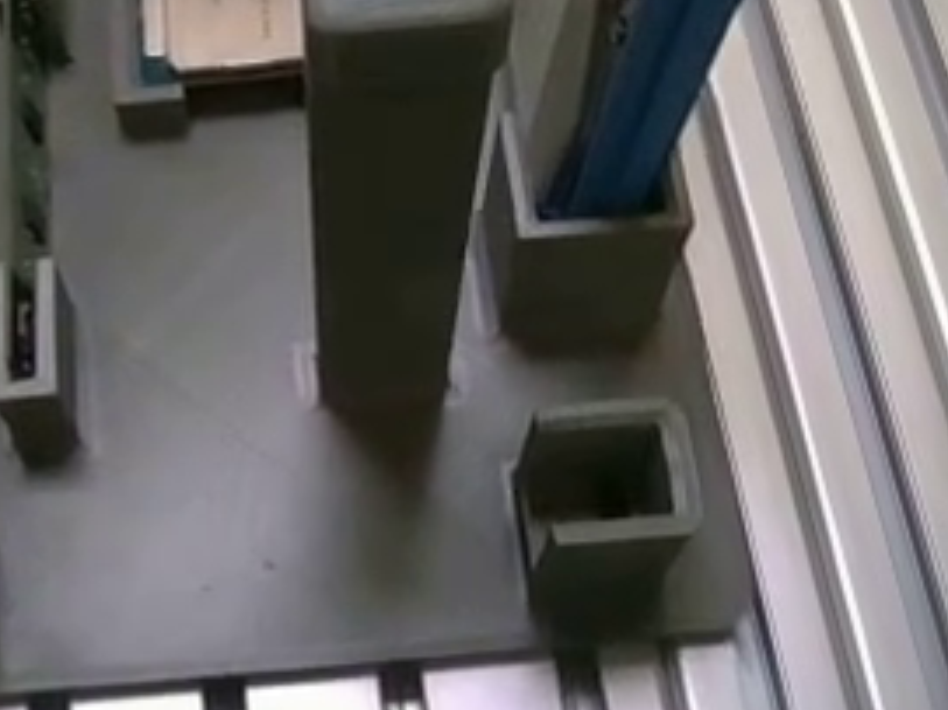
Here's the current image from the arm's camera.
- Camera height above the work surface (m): 0.299
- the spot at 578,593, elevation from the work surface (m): 0.017
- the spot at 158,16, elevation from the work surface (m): 0.020
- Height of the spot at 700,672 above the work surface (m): 0.000
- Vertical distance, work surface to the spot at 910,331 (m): 0.000
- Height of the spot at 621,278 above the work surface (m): 0.025
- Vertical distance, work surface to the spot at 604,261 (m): 0.033
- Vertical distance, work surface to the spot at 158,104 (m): 0.017
